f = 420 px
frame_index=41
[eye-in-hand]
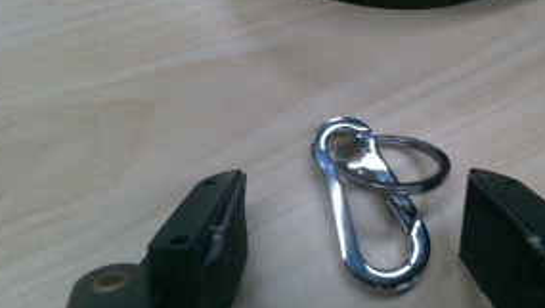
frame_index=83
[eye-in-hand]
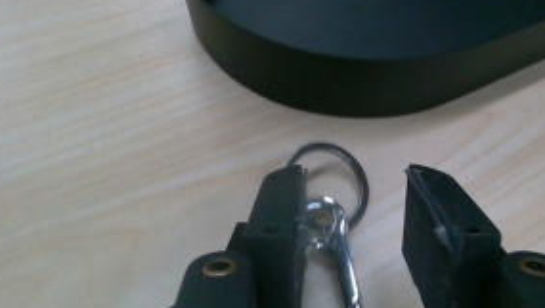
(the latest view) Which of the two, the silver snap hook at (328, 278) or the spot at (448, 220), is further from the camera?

It's the silver snap hook at (328, 278).

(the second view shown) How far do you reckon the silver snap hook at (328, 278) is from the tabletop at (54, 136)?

I'd say 112 millimetres.

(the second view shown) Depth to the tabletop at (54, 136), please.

159 millimetres, roughly.

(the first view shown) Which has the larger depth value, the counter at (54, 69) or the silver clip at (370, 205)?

It would be the counter.

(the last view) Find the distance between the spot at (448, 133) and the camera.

Around 149 millimetres.

